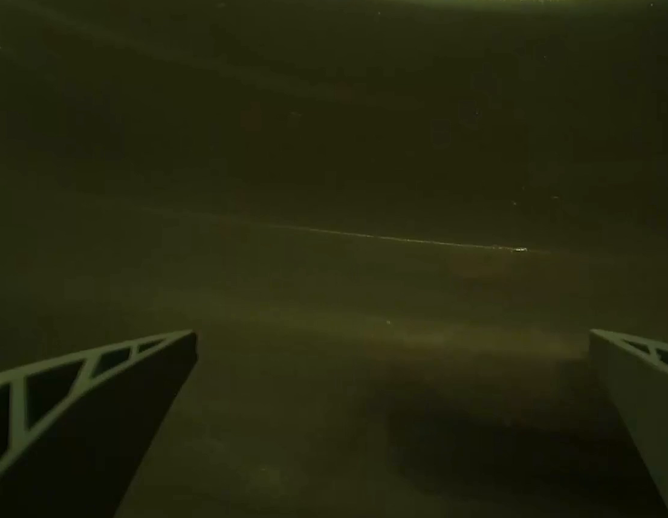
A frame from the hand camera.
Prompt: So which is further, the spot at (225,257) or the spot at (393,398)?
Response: The spot at (225,257).

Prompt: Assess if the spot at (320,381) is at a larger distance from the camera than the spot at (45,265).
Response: Nope.

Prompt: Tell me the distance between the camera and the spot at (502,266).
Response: Around 17.9 cm.

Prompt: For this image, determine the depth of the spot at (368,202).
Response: Around 20.1 cm.

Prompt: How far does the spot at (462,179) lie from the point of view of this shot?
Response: Around 18.9 cm.

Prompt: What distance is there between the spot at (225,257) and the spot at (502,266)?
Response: Around 10.1 cm.

